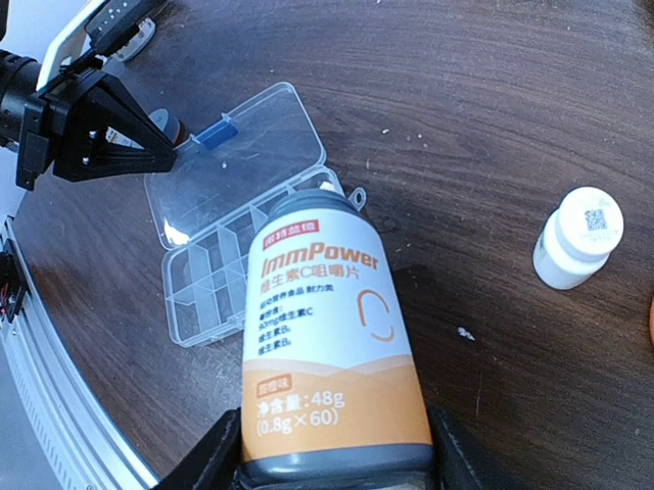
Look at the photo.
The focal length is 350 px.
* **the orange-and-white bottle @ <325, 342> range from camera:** 8 centimetres
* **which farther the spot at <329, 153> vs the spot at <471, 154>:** the spot at <329, 153>
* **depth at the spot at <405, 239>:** 17 centimetres
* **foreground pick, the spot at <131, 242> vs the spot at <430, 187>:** the spot at <430, 187>
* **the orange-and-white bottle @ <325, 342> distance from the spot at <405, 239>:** 11 centimetres
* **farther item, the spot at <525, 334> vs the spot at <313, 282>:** the spot at <525, 334>
